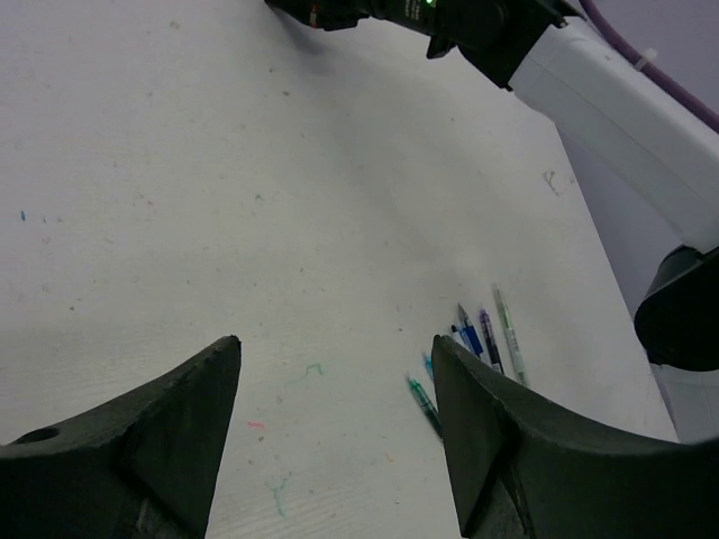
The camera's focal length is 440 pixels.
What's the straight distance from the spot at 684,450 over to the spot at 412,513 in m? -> 0.348
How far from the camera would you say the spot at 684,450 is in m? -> 0.041
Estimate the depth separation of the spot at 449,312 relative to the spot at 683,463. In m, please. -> 0.404
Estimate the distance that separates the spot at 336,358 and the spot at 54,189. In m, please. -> 0.227
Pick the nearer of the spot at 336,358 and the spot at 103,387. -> spot at 103,387
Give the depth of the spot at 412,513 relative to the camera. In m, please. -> 0.343
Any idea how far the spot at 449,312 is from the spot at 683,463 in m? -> 0.408
